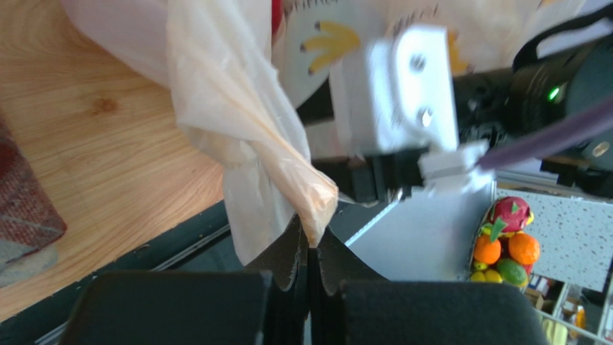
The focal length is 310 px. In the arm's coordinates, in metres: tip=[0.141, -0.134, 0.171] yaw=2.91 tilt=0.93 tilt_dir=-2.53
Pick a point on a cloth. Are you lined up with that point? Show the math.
Cloth: pixel (32, 226)
Spot straight below the gripper: (179, 160)
Offset right in the image ≈ -0.103 m
Offset up in the image ≈ -0.022 m
Image right, in the arm's axes = (cos(yaw), sin(yaw)) = (cos(2.91), sin(2.91)) = (-0.973, 0.230)
Image up, in the arm's axes = (-sin(yaw), cos(yaw)) = (-0.230, -0.973)
Move = offset right × image right + offset up × image up = -0.103 × (-0.973, 0.230) + (-0.022) × (-0.230, -0.973) = (0.105, -0.002) m
Goal = tip + move = (0.141, -0.134) + (0.105, -0.002) = (0.246, -0.136) m
Length of the move = √(0.105² + (-0.002)²) = 0.105 m
Lined up (within 0.02 m)? 0.105 ≥ 0.02, so no
